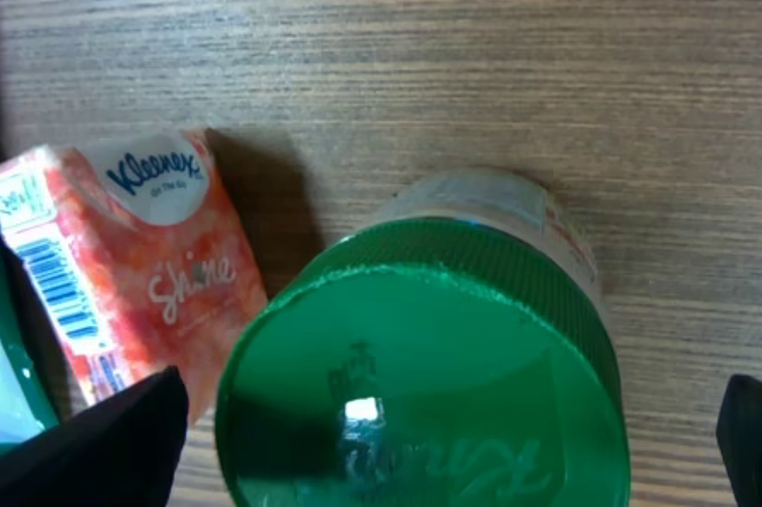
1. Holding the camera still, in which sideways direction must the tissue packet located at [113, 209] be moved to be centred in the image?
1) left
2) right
2
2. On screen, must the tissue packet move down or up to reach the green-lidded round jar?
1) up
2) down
2
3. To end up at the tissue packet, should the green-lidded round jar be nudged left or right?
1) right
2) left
2
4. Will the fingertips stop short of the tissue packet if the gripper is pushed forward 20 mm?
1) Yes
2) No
1
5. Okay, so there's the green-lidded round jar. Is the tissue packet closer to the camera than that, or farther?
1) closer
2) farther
2
